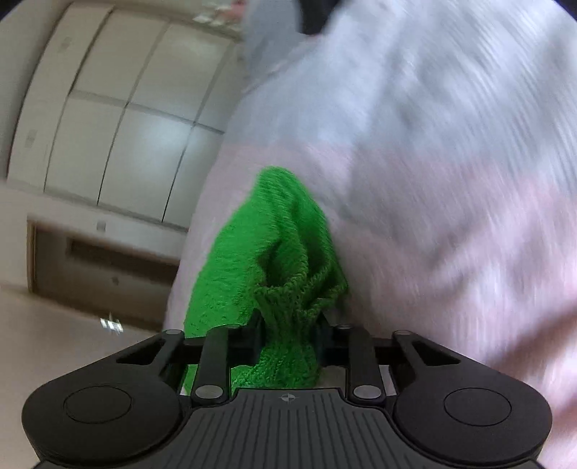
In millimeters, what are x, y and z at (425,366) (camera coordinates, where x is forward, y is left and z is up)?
(62, -39, -33)

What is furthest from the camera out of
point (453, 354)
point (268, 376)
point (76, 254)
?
point (76, 254)

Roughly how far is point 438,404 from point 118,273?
3361mm

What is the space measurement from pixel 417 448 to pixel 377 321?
3.59 inches

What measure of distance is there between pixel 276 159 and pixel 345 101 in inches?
6.75

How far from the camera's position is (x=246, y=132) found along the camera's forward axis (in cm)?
63.0

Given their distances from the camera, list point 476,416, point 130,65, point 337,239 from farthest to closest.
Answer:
point 130,65, point 337,239, point 476,416

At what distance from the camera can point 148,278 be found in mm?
2848

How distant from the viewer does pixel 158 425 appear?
4.1 cm

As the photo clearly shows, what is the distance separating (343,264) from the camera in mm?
162

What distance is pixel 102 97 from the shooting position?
1.442 meters

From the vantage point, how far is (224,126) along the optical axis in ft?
6.099

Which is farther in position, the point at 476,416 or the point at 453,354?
the point at 453,354

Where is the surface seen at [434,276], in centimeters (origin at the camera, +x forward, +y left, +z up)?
(10.1, -6.4, -1.2)

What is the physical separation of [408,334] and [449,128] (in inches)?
3.86

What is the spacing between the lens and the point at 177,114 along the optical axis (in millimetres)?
1710

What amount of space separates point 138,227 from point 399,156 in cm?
217.2

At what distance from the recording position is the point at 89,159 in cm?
157.8

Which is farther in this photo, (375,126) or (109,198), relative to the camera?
(109,198)

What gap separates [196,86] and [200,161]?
62.0 cm

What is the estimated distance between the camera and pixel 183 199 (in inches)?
77.30

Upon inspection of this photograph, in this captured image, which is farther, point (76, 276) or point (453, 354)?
point (76, 276)

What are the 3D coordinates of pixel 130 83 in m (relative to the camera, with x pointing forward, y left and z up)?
(1.487, 1.218, 1.298)
